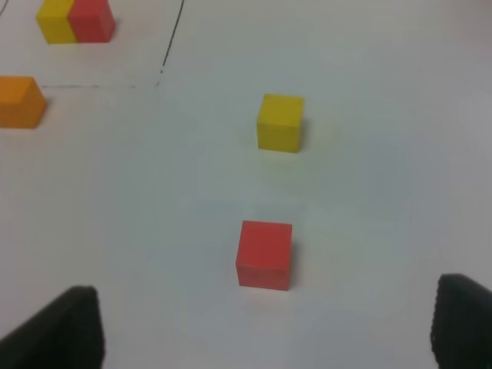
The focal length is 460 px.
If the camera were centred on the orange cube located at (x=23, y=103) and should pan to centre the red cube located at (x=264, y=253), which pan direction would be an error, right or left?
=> left
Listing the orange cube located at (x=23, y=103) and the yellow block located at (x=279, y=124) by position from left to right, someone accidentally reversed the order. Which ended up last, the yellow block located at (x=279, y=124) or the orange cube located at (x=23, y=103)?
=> the orange cube
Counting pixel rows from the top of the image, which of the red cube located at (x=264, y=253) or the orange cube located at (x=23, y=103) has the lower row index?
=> the orange cube
